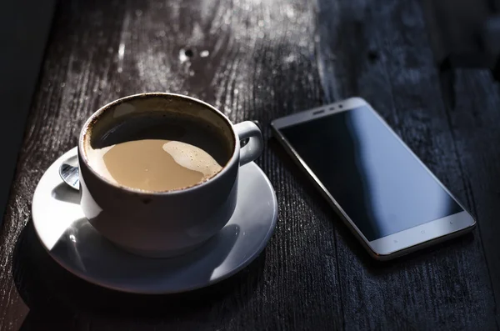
1. How long is the smartphone @ (372,178) please?
A: 98 mm B: 150 mm C: 42 mm D: 64 mm
B
2. I'd like to know the distance between the smartphone @ (372,178) and the white saucer @ (146,271).
A: 99 mm B: 201 mm
B
3. is the white ceramic coffee cup @ (163,208) over 240 mm wide
A: No B: Yes
A
4. 40 mm wide hole, the smartphone @ (372,178) pass or not
A: No B: Yes
A
